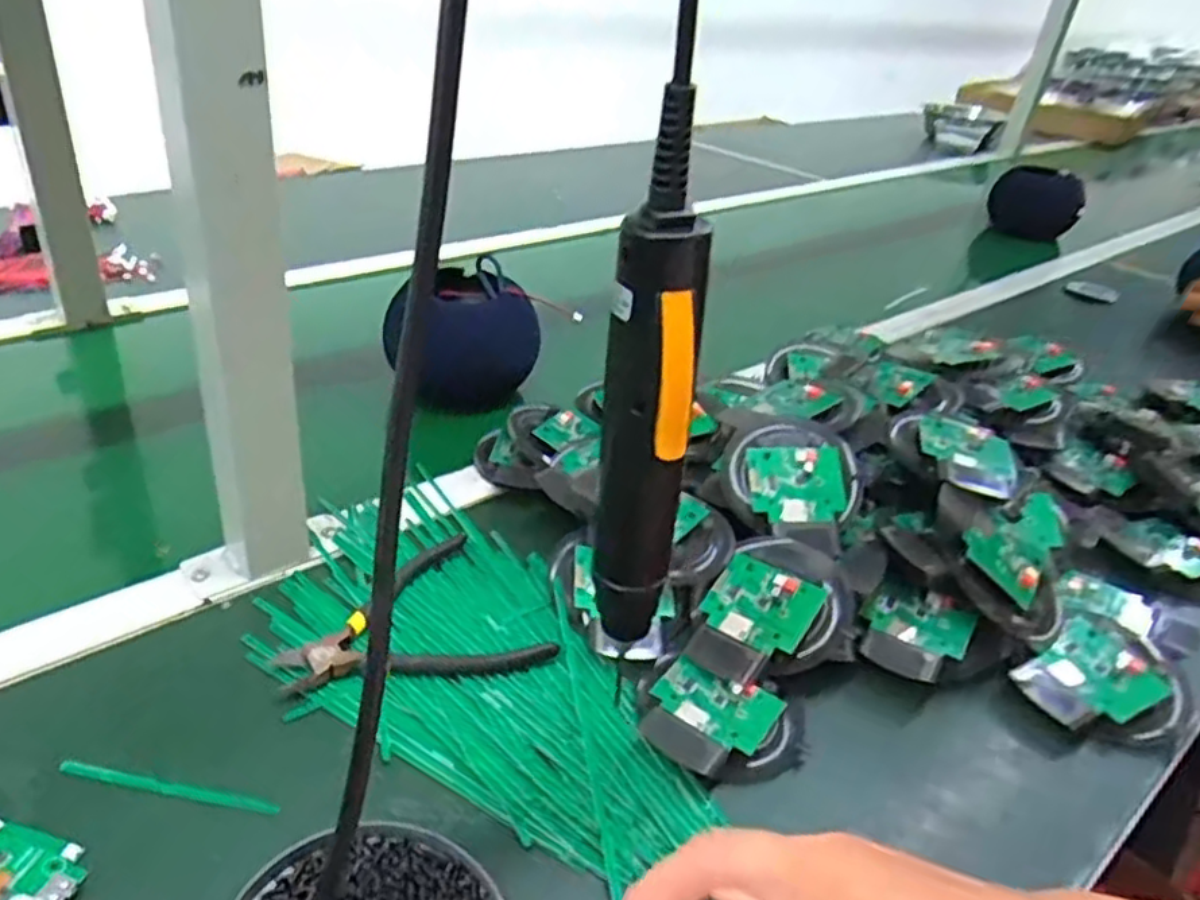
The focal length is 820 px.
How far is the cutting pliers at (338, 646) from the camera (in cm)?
47.9
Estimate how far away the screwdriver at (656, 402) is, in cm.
30.8
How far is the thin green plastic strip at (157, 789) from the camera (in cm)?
38.4
